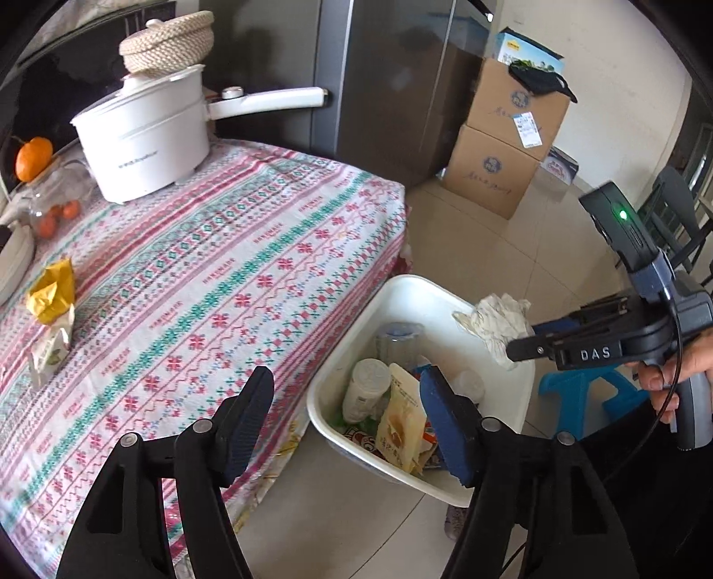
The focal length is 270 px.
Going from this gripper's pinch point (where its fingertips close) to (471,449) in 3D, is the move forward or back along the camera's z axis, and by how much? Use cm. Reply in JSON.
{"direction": "back", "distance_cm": 6.7}

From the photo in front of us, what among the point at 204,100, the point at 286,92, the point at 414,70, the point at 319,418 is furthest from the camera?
the point at 414,70

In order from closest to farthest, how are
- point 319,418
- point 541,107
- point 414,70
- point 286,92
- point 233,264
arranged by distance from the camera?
point 319,418 → point 233,264 → point 286,92 → point 414,70 → point 541,107

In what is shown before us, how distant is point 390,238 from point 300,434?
233 mm

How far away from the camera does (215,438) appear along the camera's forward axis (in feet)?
0.216

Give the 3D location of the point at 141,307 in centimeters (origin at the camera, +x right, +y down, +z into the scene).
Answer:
(-20.6, 0.6, 21.5)

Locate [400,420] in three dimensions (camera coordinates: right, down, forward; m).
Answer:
(0.066, 0.152, 0.321)

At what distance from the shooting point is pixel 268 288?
244 mm

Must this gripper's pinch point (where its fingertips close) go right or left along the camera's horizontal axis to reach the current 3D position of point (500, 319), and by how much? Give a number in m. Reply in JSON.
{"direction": "right", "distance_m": 0.133}

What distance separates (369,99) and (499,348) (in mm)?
516

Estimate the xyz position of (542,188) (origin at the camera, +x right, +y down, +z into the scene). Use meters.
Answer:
(1.291, -0.749, 1.379)

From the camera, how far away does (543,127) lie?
622 millimetres

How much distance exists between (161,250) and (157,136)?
6.66 inches

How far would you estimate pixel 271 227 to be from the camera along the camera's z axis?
29.0cm

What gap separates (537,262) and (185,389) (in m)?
1.118

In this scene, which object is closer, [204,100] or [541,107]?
[204,100]

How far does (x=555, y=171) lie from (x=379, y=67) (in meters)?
2.068

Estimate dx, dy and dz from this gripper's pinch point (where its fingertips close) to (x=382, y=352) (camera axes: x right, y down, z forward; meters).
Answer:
(0.045, 0.035, 0.234)

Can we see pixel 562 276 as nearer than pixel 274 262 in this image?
No

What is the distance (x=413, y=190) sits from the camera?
3.261ft

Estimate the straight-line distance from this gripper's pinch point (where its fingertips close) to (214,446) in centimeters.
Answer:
7.7

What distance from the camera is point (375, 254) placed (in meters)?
0.282

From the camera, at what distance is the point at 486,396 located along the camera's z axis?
1.165ft

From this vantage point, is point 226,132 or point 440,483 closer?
point 440,483

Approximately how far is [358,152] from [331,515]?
716 mm

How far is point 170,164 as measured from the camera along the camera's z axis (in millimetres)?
299

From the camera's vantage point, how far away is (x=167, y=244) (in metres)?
0.264
